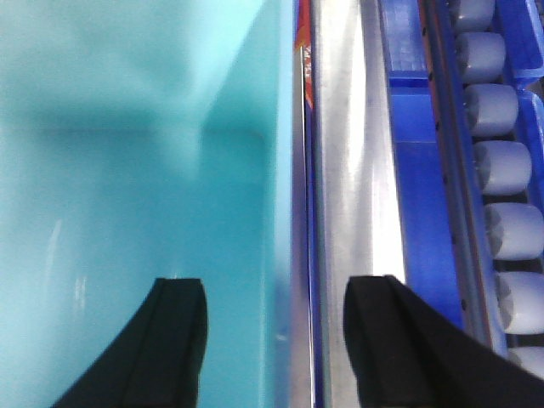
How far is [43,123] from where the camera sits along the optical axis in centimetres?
22.8

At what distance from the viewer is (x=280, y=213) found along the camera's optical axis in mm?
137

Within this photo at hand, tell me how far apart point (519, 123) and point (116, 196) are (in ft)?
0.75

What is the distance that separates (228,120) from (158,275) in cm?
8.8

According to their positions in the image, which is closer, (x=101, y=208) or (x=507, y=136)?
(x=101, y=208)

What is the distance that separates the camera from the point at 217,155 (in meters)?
0.23

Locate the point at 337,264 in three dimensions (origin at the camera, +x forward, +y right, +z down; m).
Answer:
(0.210, 0.033, 0.037)

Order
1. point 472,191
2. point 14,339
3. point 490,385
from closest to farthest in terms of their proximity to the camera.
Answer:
point 490,385 → point 14,339 → point 472,191

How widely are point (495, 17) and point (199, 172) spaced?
0.21 meters

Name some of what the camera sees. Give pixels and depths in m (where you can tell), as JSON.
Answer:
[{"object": "dark royal-blue plastic crate", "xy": [421, 171]}, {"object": "shiny stainless-steel shelf rail", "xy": [348, 171], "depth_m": 0.229}]

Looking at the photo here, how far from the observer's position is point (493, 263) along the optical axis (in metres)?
0.23

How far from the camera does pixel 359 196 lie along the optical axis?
0.23 meters

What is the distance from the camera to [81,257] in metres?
0.21

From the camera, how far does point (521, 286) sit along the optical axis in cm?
21.4

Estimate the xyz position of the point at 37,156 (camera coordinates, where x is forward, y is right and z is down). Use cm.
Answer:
(23.1, -12.7, -1.8)

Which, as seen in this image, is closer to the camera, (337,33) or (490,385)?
(490,385)

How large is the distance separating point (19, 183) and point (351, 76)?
0.20 metres

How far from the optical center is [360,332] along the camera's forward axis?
0.10 metres
